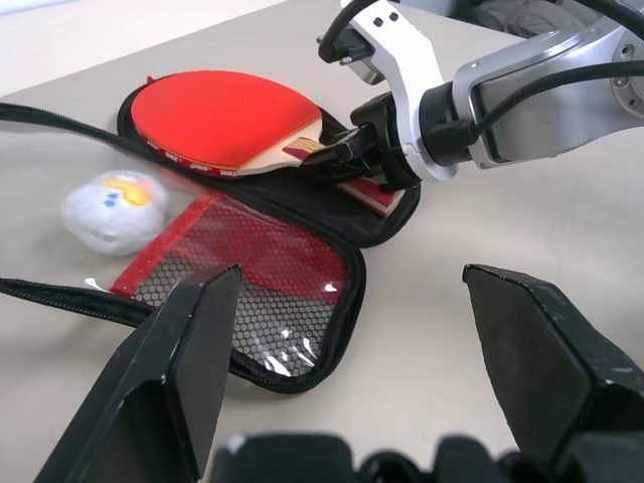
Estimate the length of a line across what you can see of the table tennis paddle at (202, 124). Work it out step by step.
Real size ≈ 15.5 cm
Opposite edges: (134, 124), (321, 124)
Size in the image = 321 − 134 = 187 px
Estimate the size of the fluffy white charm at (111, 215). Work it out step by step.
Real size ≈ 5.7 cm
Opposite edges: (84, 244), (150, 177)
Size in the image = √((150 − 84)² + (244 − 177)²) = 94 px
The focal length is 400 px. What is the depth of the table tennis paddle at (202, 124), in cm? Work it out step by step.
Depth = focal length × real size / size in the image = 400 × 15.5 / 187 = 33.2 cm
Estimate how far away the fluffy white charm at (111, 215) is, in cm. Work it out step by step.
Depth = focal length × real size / size in the image = 400 × 5.7 / 94 = 24.3 cm
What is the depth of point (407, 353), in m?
0.221
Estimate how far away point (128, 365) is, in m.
0.062
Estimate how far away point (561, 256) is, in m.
0.292
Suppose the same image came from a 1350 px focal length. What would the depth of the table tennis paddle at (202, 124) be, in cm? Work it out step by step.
Depth = focal length × real size / size in the image = 1350 × 15.5 / 187 = 111.9 cm
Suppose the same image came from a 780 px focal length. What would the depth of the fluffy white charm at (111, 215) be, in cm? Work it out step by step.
Depth = focal length × real size / size in the image = 780 × 5.7 / 94 = 47.3 cm
